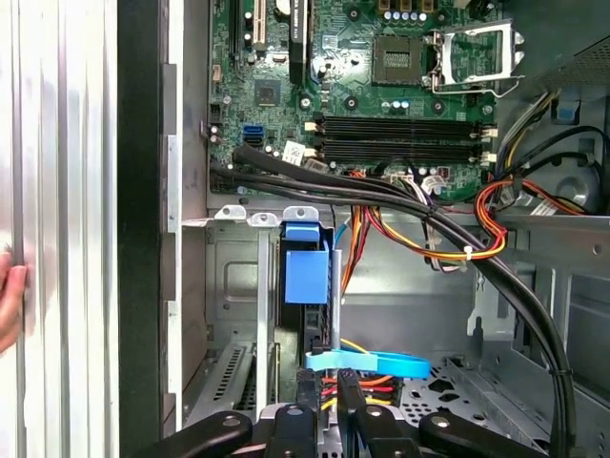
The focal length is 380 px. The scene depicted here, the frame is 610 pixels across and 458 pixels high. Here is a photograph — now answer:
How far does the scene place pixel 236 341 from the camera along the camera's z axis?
34.0cm

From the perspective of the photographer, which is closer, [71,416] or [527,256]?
[527,256]

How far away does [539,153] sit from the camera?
1.103 feet

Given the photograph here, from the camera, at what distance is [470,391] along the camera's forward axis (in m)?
0.29

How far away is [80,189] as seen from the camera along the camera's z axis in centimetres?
33.5

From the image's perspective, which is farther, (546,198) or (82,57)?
(82,57)

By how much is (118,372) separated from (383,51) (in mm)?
303

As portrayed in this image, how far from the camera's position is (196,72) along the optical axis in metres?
0.28

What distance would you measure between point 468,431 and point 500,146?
11.20 inches

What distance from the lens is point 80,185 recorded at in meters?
0.34

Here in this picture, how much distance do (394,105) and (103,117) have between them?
255 millimetres

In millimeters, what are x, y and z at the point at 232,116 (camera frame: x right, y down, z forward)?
(-62, -98, 318)

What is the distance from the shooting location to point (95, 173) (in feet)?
1.10

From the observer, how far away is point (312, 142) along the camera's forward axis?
1.045 feet

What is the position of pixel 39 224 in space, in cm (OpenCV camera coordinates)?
(-23.9, -0.8, 33.6)

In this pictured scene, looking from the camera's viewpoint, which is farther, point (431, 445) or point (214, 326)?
point (214, 326)

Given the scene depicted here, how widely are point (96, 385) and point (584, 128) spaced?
48.3cm
